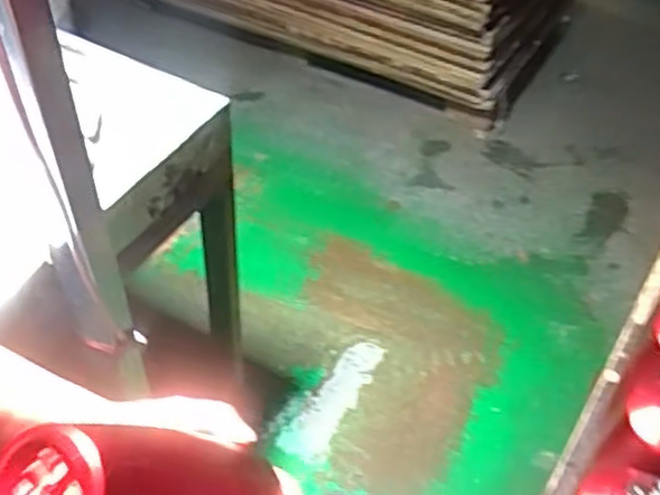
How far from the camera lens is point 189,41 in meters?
2.333

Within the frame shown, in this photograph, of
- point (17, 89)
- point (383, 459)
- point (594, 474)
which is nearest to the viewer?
point (17, 89)

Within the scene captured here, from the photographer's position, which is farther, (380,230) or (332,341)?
(380,230)

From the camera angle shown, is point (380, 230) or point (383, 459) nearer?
point (383, 459)

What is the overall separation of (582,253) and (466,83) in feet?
1.668

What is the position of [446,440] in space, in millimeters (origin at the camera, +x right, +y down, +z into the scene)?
(218, 363, 1436)

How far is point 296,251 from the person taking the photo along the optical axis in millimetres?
1791

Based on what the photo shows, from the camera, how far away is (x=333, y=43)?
2.129 meters

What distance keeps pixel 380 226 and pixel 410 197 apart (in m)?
0.121

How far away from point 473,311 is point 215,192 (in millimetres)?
806

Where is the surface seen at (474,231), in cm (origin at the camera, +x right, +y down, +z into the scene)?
(33.6, -2.9, 188.5)

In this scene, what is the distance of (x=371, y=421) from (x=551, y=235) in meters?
0.661

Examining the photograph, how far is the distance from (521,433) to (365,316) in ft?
1.334

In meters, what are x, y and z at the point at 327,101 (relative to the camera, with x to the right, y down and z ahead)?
(-0.010, -0.379, 2.185)

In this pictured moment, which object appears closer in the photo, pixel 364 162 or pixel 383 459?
pixel 383 459

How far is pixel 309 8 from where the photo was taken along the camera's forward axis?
2.117 meters

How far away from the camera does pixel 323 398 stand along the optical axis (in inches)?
60.27

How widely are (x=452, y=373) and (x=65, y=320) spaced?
92.2cm

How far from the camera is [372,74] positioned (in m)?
2.134

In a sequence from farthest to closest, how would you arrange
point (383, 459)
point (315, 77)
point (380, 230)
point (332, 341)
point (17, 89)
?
point (315, 77) > point (380, 230) > point (332, 341) > point (383, 459) > point (17, 89)

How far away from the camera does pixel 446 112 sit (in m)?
2.075

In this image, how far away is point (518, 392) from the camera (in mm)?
1510

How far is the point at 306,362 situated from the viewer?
158.7 centimetres
